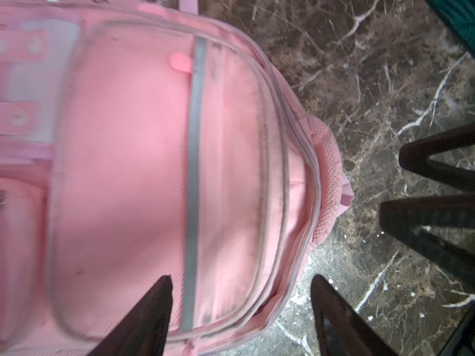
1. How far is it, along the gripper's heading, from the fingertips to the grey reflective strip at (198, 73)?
Approximately 10.8 centimetres.
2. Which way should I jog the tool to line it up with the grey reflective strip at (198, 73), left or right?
Left.
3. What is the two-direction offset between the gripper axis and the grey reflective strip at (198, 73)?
2.9 centimetres left, 8.2 centimetres up.
